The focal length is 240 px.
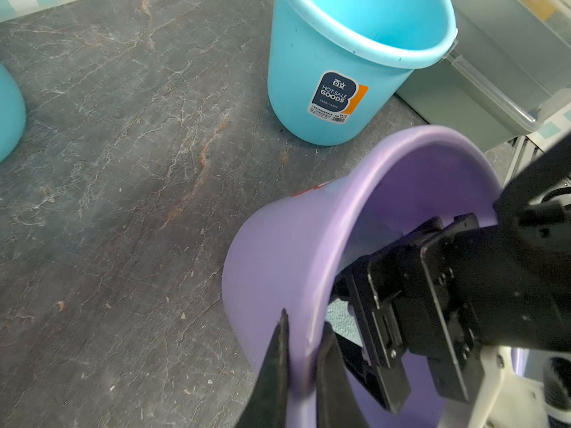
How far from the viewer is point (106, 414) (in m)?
0.23

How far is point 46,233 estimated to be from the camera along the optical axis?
0.27 meters

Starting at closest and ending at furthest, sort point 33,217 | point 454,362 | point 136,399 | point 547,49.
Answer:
point 454,362, point 136,399, point 33,217, point 547,49

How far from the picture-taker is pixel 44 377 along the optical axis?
0.765 ft

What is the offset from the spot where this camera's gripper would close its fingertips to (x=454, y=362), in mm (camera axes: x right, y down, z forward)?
(67, 13, 5)

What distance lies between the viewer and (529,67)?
318mm

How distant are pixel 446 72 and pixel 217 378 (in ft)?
1.67

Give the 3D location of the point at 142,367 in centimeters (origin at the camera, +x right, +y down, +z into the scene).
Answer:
(-13.8, 14.0, 24.8)

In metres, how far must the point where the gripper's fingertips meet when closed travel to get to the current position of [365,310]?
0.04

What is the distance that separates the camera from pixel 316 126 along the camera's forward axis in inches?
12.76

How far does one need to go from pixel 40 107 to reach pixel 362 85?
38.4cm

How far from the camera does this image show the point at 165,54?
0.38m

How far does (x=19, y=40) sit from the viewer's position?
0.33m

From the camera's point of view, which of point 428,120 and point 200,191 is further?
point 428,120

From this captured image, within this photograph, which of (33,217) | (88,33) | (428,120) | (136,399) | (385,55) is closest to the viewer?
(385,55)

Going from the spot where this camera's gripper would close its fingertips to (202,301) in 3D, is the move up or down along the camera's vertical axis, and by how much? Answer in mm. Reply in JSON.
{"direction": "down", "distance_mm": 43}

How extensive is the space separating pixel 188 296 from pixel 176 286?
17 millimetres

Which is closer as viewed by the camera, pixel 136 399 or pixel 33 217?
pixel 136 399

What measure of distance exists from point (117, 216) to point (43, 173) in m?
0.09

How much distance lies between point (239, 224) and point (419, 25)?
1.050 ft

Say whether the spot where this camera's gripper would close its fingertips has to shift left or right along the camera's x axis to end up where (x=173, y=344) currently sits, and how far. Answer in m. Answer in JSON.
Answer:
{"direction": "left", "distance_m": 0.121}

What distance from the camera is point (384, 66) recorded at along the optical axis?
224mm

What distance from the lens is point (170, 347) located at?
0.26m

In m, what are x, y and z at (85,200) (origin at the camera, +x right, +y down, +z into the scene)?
(-0.224, -0.014, 0.286)

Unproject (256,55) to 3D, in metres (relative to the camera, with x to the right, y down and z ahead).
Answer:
(-0.049, -0.260, 0.415)

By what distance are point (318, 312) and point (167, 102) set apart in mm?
371
